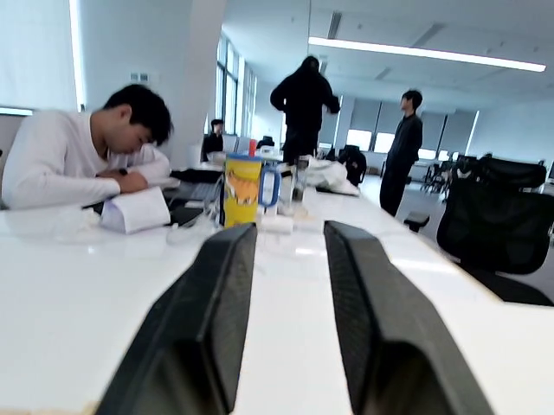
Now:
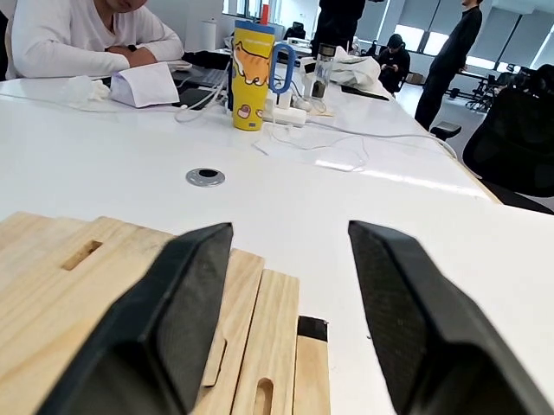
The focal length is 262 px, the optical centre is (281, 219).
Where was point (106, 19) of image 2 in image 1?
[100, 149]
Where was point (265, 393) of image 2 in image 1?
out of view
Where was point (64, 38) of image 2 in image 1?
[57, 169]
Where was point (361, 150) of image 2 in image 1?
hidden
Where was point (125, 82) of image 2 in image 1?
[117, 211]
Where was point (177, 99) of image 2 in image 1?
[169, 220]
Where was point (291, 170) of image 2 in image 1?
[292, 288]
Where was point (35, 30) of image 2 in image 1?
[28, 165]
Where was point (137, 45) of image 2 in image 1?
[127, 168]
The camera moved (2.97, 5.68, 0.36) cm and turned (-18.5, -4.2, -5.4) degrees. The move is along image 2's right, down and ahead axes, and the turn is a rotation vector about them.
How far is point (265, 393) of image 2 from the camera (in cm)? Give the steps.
In image 1: out of view, so can't triangulate
Depth: about 16.0 cm
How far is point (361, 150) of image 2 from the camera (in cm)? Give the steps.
In image 1: hidden, so can't triangulate
Depth: about 57.7 cm
